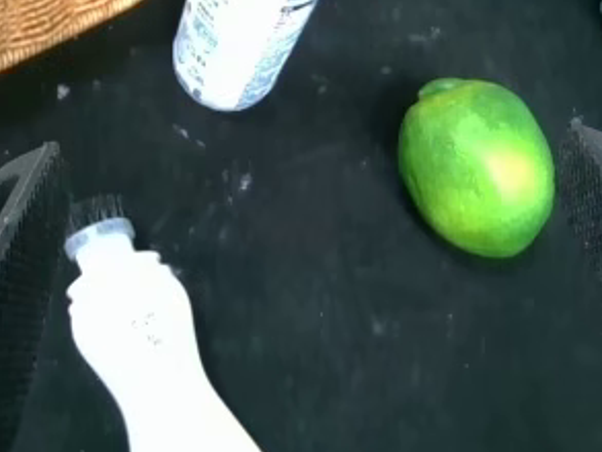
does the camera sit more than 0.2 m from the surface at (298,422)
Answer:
Yes
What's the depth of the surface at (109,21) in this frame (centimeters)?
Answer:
Its depth is about 30.4 cm.
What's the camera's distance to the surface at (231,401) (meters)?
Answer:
The depth is 0.266 m.
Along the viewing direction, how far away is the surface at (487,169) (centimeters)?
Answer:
It's about 27.8 cm away.
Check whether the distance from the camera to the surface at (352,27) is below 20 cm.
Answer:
No
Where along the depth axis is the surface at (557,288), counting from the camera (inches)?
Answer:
Looks like 13.2 in.
